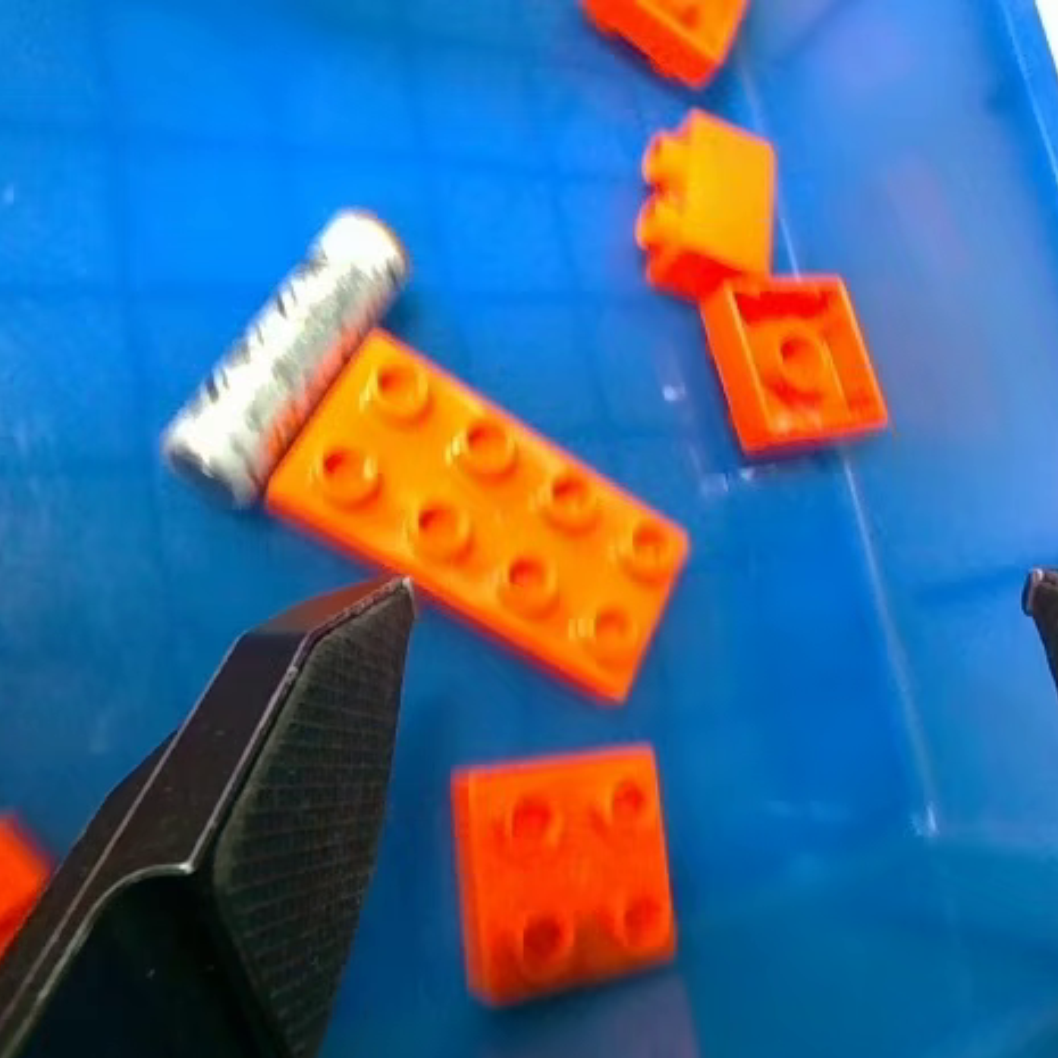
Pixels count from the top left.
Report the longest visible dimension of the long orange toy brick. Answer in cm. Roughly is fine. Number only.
6
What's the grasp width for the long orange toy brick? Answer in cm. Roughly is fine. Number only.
3
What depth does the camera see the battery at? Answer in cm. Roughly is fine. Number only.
13
